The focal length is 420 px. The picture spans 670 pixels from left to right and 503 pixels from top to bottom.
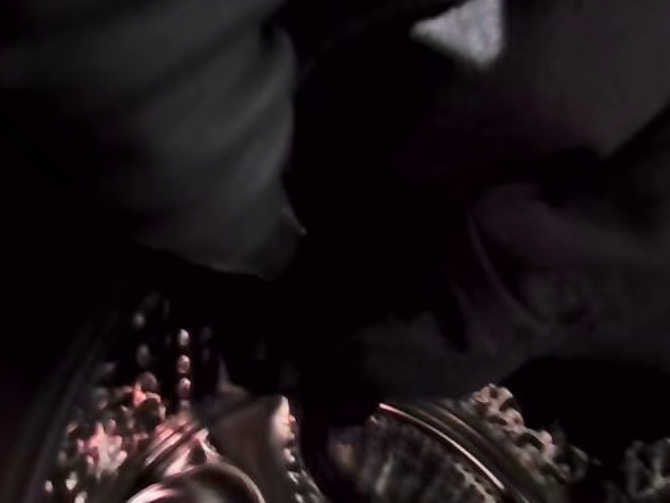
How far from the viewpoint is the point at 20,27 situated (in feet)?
0.223

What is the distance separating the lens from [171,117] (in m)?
0.080

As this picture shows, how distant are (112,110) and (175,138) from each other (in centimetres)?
1.1

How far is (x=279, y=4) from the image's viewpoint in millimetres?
81

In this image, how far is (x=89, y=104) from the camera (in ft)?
0.245

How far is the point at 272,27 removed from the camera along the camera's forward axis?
86 mm

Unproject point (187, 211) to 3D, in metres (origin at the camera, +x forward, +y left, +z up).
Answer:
(0.092, 0.033, 0.009)

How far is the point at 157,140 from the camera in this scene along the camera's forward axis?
81 mm

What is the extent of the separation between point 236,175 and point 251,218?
12 millimetres

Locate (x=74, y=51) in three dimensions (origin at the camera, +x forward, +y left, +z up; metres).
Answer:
(0.070, 0.043, 0.033)

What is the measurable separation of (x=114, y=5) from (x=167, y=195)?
0.112ft

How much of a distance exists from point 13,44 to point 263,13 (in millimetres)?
42

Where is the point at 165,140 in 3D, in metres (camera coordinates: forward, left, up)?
(0.082, 0.033, 0.021)

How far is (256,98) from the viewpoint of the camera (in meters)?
0.086

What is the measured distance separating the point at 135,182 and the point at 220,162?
0.057ft

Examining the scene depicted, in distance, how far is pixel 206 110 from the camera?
3.23 inches

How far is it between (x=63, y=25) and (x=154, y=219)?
3.8 cm

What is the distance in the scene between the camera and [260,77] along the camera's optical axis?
0.279 feet
